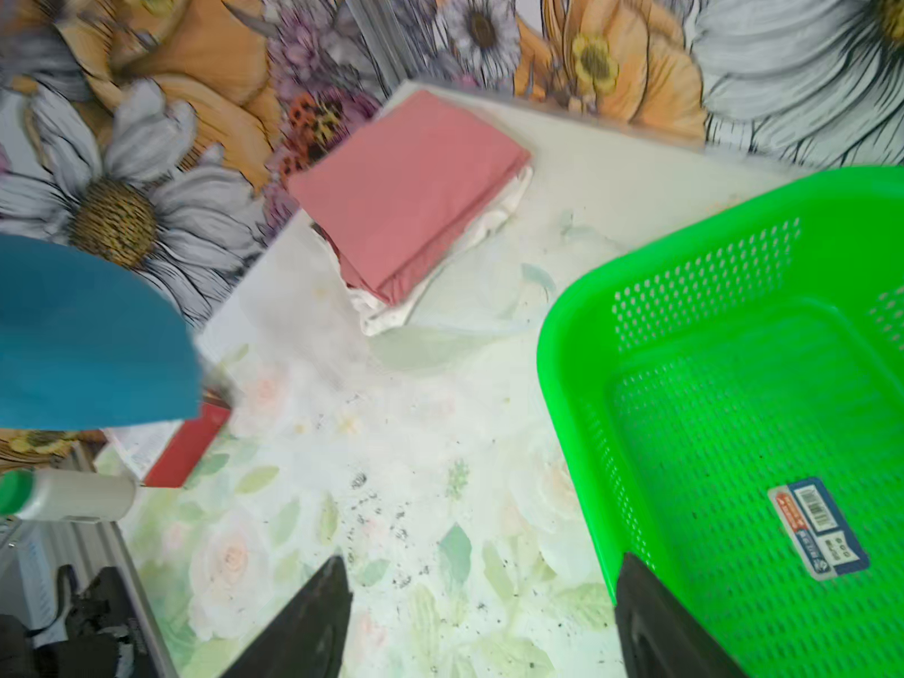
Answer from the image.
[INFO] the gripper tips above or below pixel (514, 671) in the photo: above
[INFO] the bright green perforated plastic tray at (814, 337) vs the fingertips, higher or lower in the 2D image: higher
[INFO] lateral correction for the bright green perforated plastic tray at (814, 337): right
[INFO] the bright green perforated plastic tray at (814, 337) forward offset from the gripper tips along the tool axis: 8.3 in
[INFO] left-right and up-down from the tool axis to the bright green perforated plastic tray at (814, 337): right by 10.2 in, down by 1.3 in
